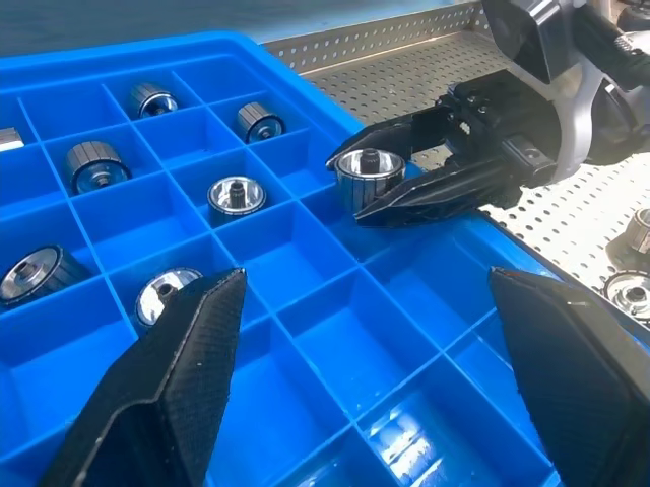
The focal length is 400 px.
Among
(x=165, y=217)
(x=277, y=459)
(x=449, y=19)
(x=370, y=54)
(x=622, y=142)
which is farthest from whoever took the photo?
(x=449, y=19)

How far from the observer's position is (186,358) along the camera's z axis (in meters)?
0.067

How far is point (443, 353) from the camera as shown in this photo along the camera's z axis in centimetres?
16.6

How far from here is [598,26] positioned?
0.476ft

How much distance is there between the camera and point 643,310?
23.2 cm

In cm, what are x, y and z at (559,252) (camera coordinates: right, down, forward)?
(17.6, 0.4, 29.6)

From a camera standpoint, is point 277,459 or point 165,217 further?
point 165,217

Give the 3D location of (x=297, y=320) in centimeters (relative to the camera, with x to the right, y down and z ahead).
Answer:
(-1.3, 3.5, 18.9)

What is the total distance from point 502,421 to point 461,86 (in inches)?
6.22

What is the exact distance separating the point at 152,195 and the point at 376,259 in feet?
0.428

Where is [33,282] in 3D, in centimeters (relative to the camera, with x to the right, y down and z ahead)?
(-12.7, 1.5, 17.2)

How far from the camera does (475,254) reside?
0.198 meters

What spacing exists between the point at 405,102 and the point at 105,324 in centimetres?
35.9

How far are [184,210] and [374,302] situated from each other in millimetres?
115

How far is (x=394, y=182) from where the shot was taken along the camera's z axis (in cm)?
18.7

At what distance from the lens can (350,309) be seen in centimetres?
21.5

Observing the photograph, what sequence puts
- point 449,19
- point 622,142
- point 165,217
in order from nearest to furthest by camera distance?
1. point 622,142
2. point 165,217
3. point 449,19

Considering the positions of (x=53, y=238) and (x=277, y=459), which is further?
(x=53, y=238)

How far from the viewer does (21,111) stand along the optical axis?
9.74 inches

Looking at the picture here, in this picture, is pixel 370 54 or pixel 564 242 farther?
pixel 370 54

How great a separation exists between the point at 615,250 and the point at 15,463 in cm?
38.0

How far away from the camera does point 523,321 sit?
0.285 ft

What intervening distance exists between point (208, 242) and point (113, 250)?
6.5 cm
